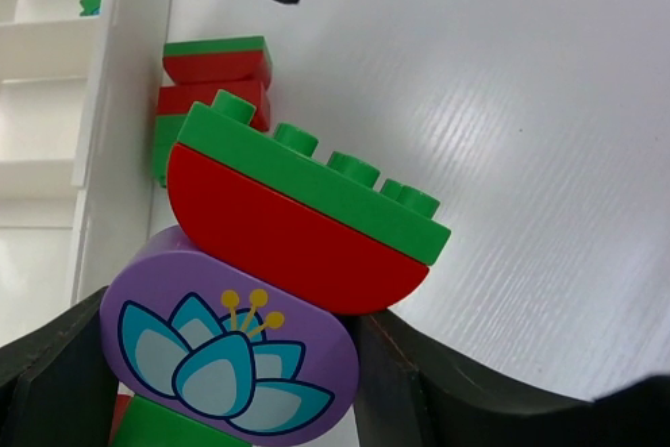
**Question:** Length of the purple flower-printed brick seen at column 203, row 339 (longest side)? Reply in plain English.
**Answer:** From one end to the other, the purple flower-printed brick seen at column 203, row 339 is roughly 2.5 in.

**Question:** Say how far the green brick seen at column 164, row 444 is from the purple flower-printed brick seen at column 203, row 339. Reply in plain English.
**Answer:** The actual distance between the green brick seen at column 164, row 444 and the purple flower-printed brick seen at column 203, row 339 is close to 1.2 in.

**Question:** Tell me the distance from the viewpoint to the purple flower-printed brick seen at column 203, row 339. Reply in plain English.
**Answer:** In camera coordinates, the purple flower-printed brick seen at column 203, row 339 has a depth of 4.8 in.

